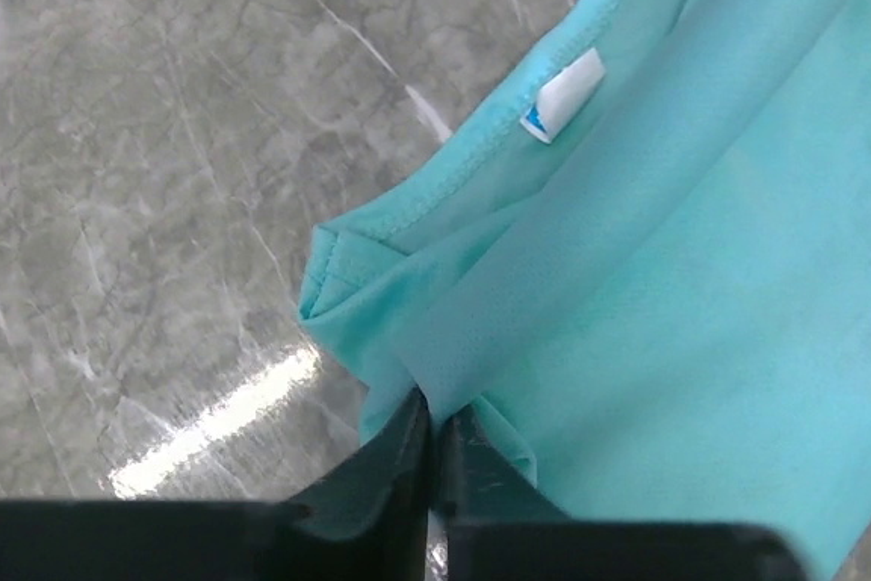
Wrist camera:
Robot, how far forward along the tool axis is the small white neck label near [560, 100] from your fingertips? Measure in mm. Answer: 94 millimetres forward.
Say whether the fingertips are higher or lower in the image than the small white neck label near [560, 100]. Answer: In the image, the fingertips appear lower than the small white neck label near [560, 100].
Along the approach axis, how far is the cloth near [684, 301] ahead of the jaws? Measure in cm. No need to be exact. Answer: Around 5 centimetres to go.
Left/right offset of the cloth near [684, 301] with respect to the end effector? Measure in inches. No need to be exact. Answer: Close to 3 inches right.
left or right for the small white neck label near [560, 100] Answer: right
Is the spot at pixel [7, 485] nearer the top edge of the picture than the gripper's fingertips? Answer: No.
